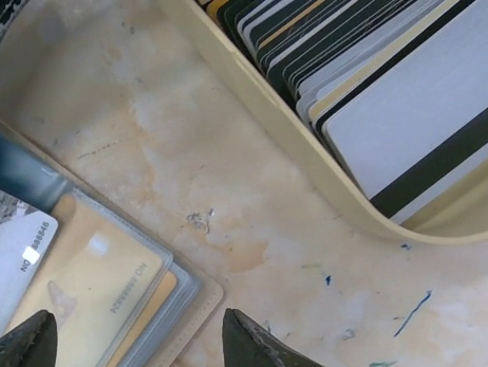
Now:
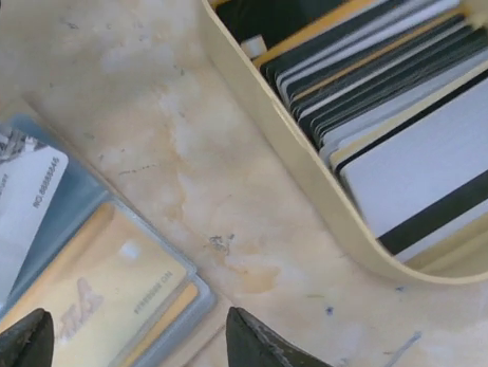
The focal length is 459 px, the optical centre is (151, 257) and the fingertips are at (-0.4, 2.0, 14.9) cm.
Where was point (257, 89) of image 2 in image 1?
[215, 40]
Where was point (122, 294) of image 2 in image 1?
[95, 293]
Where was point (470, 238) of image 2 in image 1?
[482, 180]
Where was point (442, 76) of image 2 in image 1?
out of view
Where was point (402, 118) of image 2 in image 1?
[390, 53]
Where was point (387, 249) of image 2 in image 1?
[382, 211]
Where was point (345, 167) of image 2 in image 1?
[327, 122]
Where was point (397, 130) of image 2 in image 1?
[385, 68]
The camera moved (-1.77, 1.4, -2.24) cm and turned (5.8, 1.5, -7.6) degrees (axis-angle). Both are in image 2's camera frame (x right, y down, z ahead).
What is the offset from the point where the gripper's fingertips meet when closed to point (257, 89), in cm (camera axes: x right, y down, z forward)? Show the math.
Match in image 1: (215, 40)
Lens distortion: small
With the camera's turn undone = (215, 40) rotated by (-5.8, -1.5, 7.6) degrees = (224, 104)
Parallax in x = 224 - 257 = -33 px
Pixels from centre = 224 - 151 = 73 px
Depth = (focal length × move right - pixels from centre × move ahead) / parallax = (459 × (-1.77) - 73 × (-2.24)) / (-33) = (-812.43 - (-163.52)) / (-33) = -648.91 / (-33) = 19.7 cm
Right of the camera = (x - centre x) × depth / focal length = (257 - 151) × 19.7 / 459 = 4.5 cm
Down from the camera = (y - centre y) × depth / focal length = (89 - 257) × 19.7 / 459 = -7.2 cm
Offset = (right, down, depth) - fingertips = (4.5, -7.2, 19.7) - (-0.4, 2.0, 14.9) = (4.9, -9.2, 4.8) cm
Is that point where the fingertips would close? no
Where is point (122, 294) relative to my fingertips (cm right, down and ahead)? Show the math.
Match in image 1: (95, 293)
Lens distortion: small
With the camera's turn undone = (95, 293) rotated by (-5.8, -1.5, 7.6) degrees = (75, 332)
Parallax in x = 75 - 122 = -47 px
Pixels from centre = 75 - 151 = -76 px
Depth = (focal length × move right - pixels from centre × move ahead) / parallax = (459 × (-1.77) - (-76) × (-2.24)) / (-47) = (-812.43 - 170.24) / (-47) = -982.67 / (-47) = 20.9 cm
Right of the camera = (x - centre x) × depth / focal length = (122 - 151) × 20.9 / 459 = -1.3 cm
Down from the camera = (y - centre y) × depth / focal length = (294 - 257) × 20.9 / 459 = 1.7 cm
Offset = (right, down, depth) - fingertips = (-1.3, 1.7, 20.9) - (-0.4, 2.0, 14.9) = (-0.9, -0.3, 6.0) cm
Is that point where the fingertips would close? no
